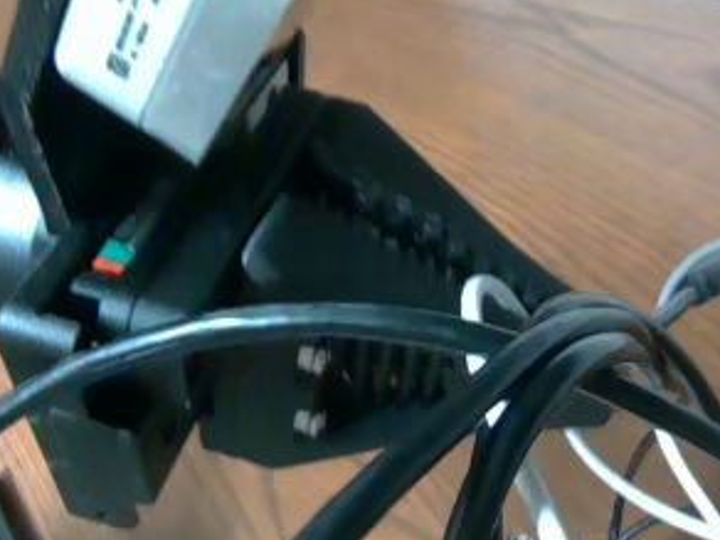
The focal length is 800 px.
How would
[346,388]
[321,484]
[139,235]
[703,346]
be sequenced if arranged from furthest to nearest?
[321,484]
[703,346]
[346,388]
[139,235]

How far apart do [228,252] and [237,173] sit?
19mm

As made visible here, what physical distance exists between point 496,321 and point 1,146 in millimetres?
97

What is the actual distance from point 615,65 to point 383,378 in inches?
24.86

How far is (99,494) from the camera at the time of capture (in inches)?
6.00

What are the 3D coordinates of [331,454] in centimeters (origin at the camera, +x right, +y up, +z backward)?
(-0.6, -3.9, -16.8)

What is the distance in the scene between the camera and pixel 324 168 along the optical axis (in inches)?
6.09

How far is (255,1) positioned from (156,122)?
2.5 centimetres

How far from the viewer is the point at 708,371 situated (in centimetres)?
46.9

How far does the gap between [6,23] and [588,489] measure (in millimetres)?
739

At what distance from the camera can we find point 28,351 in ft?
0.416

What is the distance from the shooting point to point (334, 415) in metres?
0.162

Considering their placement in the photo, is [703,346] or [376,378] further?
[703,346]

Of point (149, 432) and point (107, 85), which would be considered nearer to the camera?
point (107, 85)

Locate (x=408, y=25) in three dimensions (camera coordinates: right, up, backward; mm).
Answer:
(55, 263, -890)

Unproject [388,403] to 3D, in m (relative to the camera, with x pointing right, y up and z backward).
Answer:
(0.006, -0.027, -0.162)

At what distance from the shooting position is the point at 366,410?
0.163m

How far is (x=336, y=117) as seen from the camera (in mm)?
161

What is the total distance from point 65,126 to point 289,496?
42.6 centimetres

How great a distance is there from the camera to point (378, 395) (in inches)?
6.35

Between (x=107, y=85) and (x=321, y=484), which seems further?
(x=321, y=484)

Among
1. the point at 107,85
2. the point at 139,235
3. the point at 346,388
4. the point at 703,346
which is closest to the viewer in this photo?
the point at 107,85

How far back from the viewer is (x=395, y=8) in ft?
3.035
